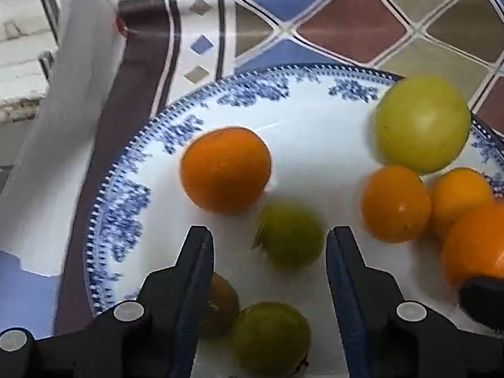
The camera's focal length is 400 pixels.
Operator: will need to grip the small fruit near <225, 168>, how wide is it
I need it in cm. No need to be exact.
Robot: About 4 cm, judging by the image.
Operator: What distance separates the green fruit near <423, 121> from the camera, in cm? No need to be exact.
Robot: Close to 18 cm.
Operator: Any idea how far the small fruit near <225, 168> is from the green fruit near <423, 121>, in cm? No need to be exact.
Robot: Estimated: 9 cm.
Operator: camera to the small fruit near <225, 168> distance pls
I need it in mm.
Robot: Around 170 mm.
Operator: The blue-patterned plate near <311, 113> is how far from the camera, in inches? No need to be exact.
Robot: Around 9 in.
